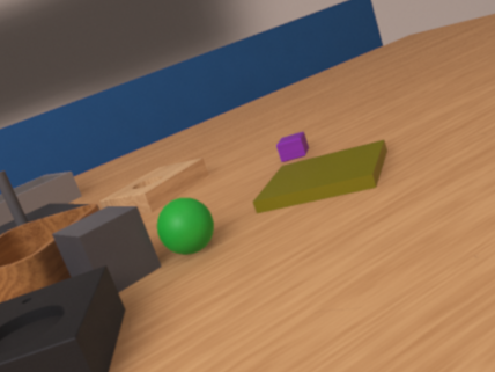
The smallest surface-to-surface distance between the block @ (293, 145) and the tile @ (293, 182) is 4.7 cm.
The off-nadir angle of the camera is 76°.
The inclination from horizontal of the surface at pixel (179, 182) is 90°.
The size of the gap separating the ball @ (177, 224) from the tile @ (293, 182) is 3.8 cm.
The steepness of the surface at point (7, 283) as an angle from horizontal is 90°.
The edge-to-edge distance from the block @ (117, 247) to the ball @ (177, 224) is 0.5 cm.
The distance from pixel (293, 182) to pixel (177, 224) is 9.9 cm.
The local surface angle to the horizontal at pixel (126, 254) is 90°.
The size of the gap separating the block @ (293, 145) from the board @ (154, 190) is 8.1 cm.
